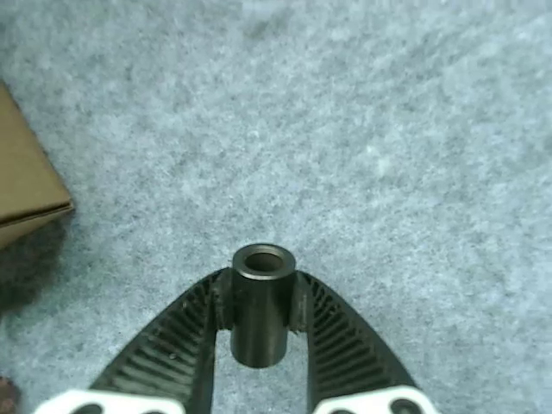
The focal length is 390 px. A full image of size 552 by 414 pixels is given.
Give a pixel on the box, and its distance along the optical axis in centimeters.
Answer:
[26,190], 13.4 centimeters

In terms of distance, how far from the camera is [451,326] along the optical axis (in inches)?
5.65

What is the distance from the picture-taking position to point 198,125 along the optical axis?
143 mm

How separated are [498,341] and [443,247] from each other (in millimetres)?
40

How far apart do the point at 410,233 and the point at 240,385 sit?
9.2 centimetres

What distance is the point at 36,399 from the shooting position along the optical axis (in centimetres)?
17.7

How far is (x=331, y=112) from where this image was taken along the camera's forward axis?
13.6cm

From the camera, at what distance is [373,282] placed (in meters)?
0.144

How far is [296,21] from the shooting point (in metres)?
0.132

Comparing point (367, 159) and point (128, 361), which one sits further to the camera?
point (367, 159)

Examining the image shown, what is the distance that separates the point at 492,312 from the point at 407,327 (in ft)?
0.098

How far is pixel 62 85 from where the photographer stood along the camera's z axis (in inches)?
5.82

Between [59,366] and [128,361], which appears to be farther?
[59,366]

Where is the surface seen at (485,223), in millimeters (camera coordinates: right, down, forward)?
(69, 6, 135)

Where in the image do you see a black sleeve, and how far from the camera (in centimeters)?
(261,305), 11.1 centimeters

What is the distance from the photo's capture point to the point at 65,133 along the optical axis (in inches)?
5.95

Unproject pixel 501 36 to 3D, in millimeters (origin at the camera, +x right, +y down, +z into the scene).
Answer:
(69, -54, 124)

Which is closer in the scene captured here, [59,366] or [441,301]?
[441,301]

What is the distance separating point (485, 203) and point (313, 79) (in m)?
0.073
